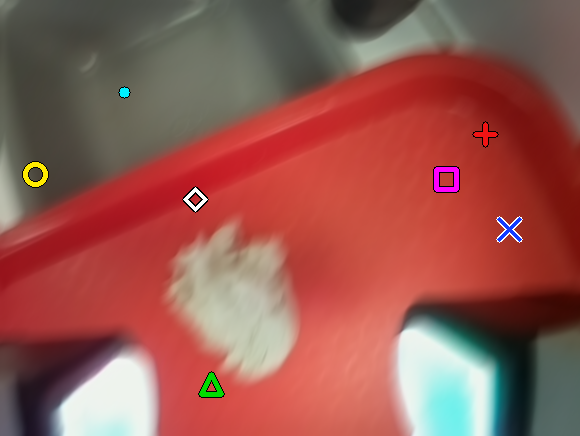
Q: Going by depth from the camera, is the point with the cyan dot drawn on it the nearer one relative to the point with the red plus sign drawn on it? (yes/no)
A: No
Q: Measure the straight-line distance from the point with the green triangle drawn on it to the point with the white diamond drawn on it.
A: 7.0 cm
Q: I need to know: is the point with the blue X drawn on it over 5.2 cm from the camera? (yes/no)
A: Yes
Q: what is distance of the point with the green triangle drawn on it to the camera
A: 11.6 cm
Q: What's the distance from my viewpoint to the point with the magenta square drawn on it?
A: 12.9 cm
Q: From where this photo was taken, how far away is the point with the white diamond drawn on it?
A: 12.6 cm
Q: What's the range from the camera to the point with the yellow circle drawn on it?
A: 14.1 cm
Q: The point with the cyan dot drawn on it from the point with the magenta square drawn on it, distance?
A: 17.9 cm
